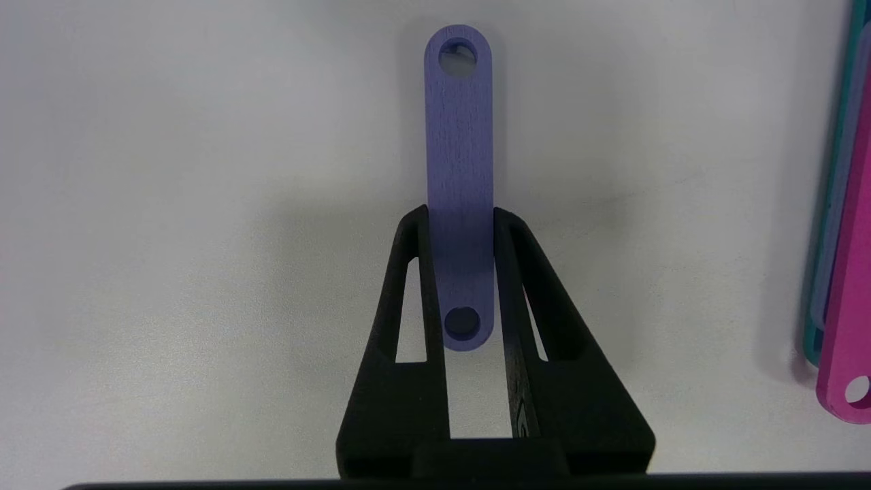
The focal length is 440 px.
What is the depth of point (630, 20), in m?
0.118
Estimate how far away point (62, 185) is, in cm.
12.5
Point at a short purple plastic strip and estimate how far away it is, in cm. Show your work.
Position in the image: (458, 94)
Opposite edges: (427, 188), (492, 187)
Size in the image = √((492 − 427)² + (188 − 187)²) = 65 px
Physical size ≈ 1.6 cm
Distance from the camera = focal length × physical size / size in the image = 440 × 1.6 / 65 = 10.8 cm
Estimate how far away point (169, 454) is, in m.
0.134
